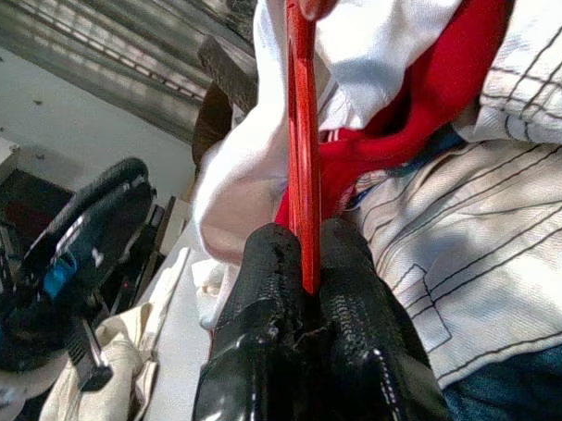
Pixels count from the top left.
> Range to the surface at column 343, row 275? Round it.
Roughly 7cm.
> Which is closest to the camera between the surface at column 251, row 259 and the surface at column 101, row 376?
The surface at column 251, row 259.
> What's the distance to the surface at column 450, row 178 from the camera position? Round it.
Roughly 17cm.
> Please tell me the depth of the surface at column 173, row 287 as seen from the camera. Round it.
Roughly 74cm.
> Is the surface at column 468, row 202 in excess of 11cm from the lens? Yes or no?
Yes.
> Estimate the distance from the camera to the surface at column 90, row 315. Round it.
Roughly 20cm.
